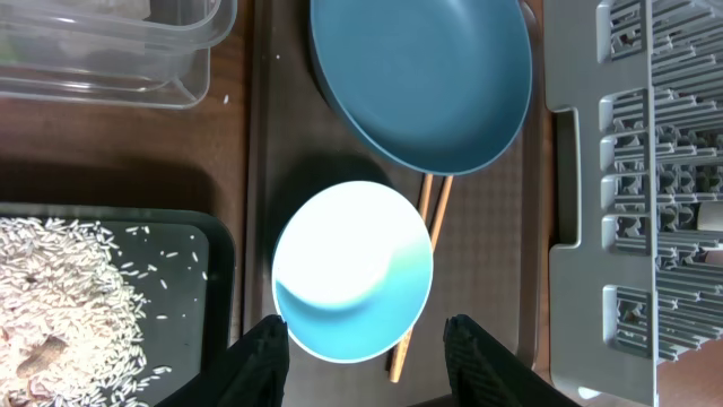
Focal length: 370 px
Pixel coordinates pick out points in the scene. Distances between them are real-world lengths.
point column 164, row 104 to point column 700, row 44 straight line = 54 cm.
nearest to cam (point column 221, row 150|point column 52, row 31) = Point column 52, row 31.
estimated depth of point column 164, row 104 = 23 cm.
